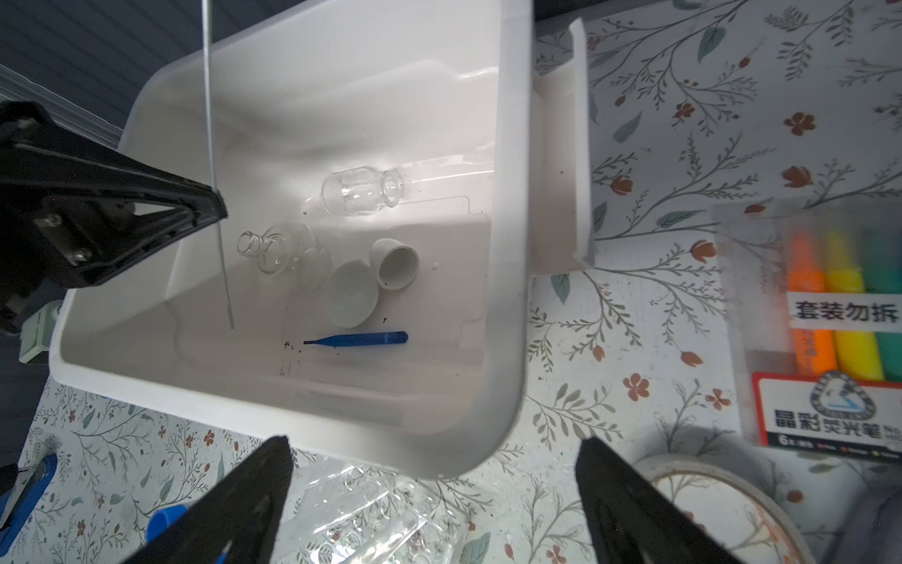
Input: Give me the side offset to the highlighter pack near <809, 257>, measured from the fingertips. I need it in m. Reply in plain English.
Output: 0.236 meters to the right to line up with the highlighter pack near <809, 257>.
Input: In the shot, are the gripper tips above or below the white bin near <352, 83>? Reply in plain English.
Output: The gripper tips appear below the white bin near <352, 83> in the shot.
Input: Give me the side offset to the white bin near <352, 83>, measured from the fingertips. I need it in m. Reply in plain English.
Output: 0.059 meters to the left to line up with the white bin near <352, 83>.
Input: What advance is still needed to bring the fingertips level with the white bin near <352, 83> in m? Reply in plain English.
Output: 0.216 meters forward.
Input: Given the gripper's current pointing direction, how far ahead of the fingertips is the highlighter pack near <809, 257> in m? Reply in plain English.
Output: Estimated 0.116 meters.
